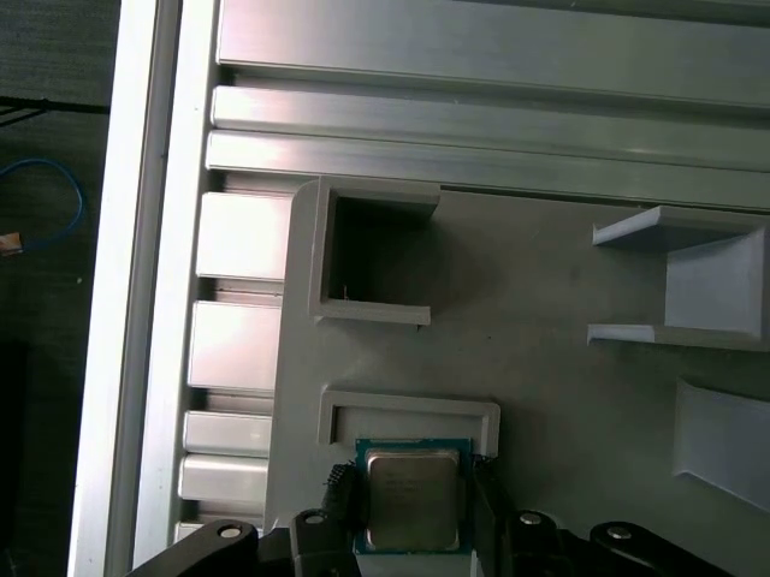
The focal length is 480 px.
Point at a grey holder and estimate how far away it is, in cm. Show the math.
Location: (715, 251)
Opposite edges: (678, 344), (686, 209)
Apparent span = sqrt((686 - 678)**2 + (344 - 209)**2) = 135 px
Actual span ~ 3.8 cm
Distance = focal length * actual span / apparent span = 480 * 3.8 / 135 = 13.5 cm
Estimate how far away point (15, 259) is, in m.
1.02
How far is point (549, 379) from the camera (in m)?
0.17
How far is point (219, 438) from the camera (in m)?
0.17
